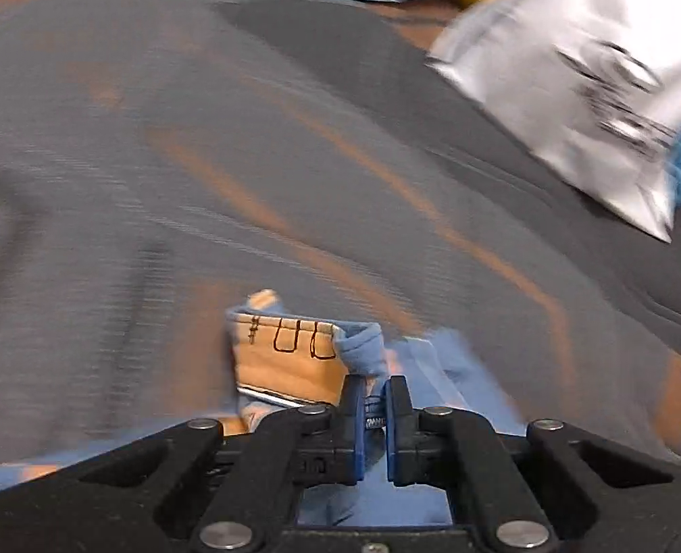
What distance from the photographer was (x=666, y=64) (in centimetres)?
37.0

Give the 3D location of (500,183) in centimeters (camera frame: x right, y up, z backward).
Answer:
(14.7, 8.6, -44.6)

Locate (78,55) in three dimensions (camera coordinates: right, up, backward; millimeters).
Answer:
(-207, 170, -330)

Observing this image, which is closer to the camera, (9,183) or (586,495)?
(586,495)

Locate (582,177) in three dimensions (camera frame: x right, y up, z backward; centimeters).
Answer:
(25.4, 10.5, -48.5)

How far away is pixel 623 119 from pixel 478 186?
16.9 centimetres

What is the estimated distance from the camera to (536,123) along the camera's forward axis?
0.48 m

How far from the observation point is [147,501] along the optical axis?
2.53 inches

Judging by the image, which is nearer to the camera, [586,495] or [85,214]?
[586,495]

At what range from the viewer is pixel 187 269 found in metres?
0.28

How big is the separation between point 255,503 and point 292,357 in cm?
12.8

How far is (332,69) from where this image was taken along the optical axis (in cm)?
44.4

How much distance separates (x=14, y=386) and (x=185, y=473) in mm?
182

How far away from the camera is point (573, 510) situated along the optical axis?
6.7 centimetres

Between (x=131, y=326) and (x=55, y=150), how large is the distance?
0.13m

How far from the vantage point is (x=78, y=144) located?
0.29 m

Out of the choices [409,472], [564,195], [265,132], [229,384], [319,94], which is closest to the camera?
[409,472]

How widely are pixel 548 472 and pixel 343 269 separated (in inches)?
9.66

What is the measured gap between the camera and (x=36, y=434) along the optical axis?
0.19 metres

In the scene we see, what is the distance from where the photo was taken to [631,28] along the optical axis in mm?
374

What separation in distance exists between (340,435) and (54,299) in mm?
195

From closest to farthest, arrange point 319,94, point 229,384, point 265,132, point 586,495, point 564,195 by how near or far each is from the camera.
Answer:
1. point 586,495
2. point 229,384
3. point 265,132
4. point 319,94
5. point 564,195

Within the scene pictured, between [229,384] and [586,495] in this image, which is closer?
[586,495]
